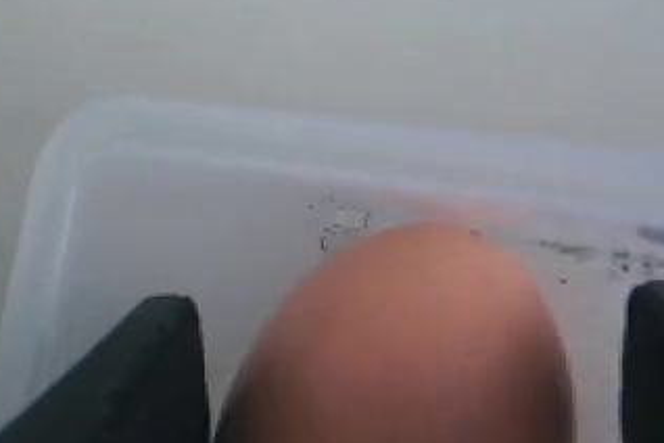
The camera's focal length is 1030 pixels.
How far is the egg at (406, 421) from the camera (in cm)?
11.1
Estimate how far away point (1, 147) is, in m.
0.191
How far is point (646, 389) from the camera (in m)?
0.102
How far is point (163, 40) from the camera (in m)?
0.184
